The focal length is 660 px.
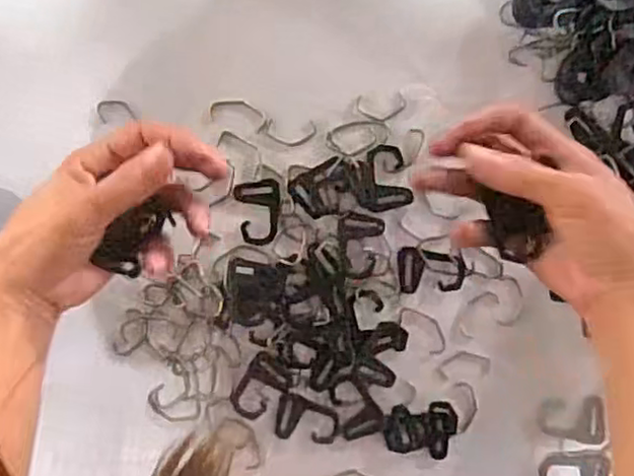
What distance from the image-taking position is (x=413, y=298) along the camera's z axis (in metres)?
0.446

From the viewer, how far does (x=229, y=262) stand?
43.5 cm

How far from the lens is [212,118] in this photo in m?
0.429

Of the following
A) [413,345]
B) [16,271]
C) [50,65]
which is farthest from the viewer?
[413,345]

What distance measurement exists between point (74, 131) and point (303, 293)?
0.185 meters

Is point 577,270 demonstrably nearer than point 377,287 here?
Yes

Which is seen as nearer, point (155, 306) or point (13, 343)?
point (13, 343)

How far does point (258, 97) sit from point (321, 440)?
230 millimetres

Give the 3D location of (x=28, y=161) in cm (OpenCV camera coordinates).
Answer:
(-18.8, -4.9, 41.5)

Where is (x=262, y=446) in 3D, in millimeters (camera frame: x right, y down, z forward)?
(-38, 136, 449)

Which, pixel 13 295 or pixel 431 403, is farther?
pixel 431 403

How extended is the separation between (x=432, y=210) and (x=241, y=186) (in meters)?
0.125

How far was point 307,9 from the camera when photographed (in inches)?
16.82

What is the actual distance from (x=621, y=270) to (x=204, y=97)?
0.861ft

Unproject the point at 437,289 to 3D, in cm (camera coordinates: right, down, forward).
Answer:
(7.7, 3.2, 44.5)

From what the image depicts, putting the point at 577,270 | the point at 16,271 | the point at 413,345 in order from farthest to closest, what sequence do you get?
1. the point at 413,345
2. the point at 577,270
3. the point at 16,271

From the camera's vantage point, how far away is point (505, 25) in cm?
43.3

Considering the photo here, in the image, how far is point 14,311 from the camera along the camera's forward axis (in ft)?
1.030

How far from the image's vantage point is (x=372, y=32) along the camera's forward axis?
43.0 cm

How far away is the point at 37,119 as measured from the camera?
1.349 ft

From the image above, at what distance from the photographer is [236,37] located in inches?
16.89

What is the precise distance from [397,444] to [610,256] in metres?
0.192

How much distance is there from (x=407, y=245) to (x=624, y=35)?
18.8 centimetres
